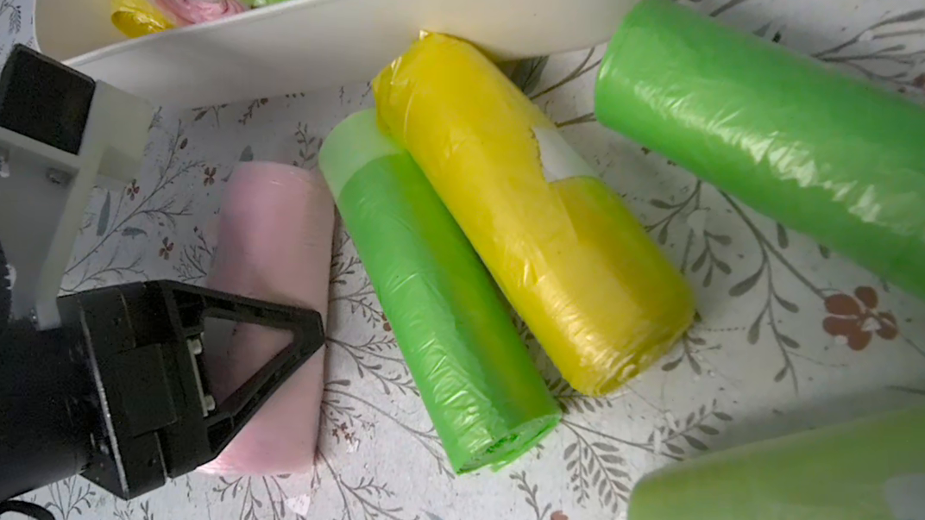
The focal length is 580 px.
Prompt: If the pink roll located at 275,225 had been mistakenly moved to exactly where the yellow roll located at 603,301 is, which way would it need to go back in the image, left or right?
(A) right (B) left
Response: B

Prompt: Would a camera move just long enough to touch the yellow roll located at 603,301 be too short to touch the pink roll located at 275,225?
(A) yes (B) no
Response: A

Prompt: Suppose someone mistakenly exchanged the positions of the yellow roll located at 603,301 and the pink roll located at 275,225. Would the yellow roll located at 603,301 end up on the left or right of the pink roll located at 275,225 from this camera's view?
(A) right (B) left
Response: B

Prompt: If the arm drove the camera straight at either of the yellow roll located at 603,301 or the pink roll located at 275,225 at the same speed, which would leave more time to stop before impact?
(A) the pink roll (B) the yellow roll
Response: A

